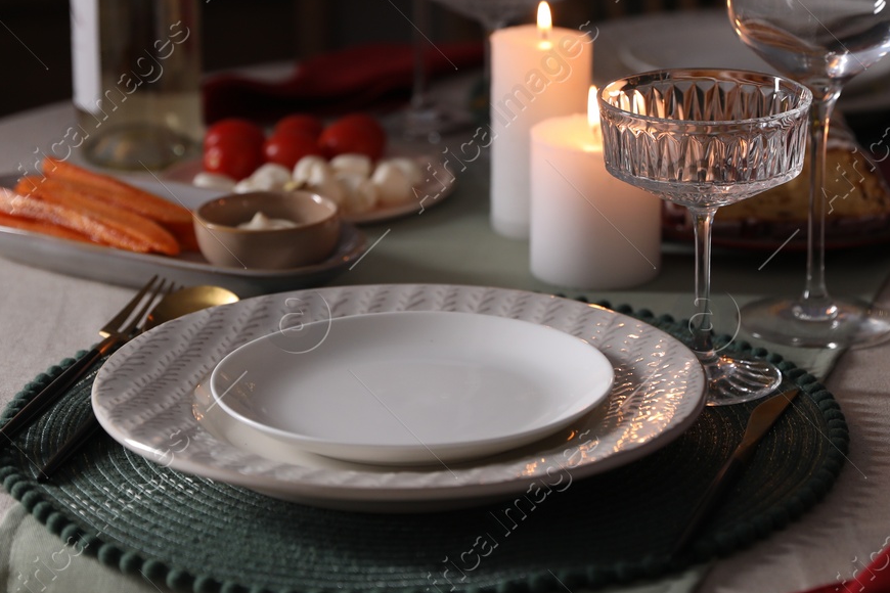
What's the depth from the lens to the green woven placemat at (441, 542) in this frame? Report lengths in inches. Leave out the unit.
38.5
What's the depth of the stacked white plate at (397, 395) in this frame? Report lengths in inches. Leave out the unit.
42.2
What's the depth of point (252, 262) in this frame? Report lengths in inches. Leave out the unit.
48.7
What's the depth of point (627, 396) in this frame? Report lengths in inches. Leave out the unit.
41.3
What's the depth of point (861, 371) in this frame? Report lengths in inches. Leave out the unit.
45.1
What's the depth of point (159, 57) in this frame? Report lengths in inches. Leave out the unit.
56.3
